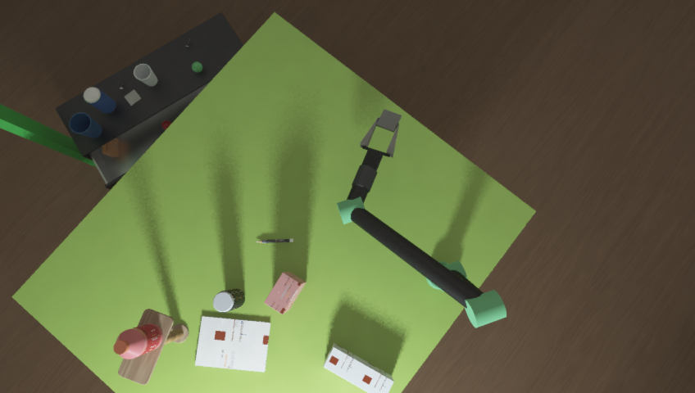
How far is the bottle near x=138, y=341 from where the picture was taken? Use cm. Roughly is fine. Return JSON.
Answer:
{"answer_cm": 101}
The box near x=284, y=292: less than 80 cm from camera? Return JSON.
Answer:
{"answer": false}
please estimate depth for the tile near x=388, y=120
Use cm. Roughly is fine. Return JSON.
Answer:
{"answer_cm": 135}
If I'm looking through this camera, how far away is the jar near x=229, y=300? Use cm. Roughly is fine. Return JSON.
Answer:
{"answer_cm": 122}
how far is the jar near x=229, y=300 from the bottle near x=138, y=341 in real life
Use cm. Roughly is fine. Return JSON.
Answer:
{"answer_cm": 27}
Tell me how far into the scene the point at x=151, y=317 sits, measured from the camera. Use cm. Roughly is fine. Return JSON.
Answer:
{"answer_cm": 113}
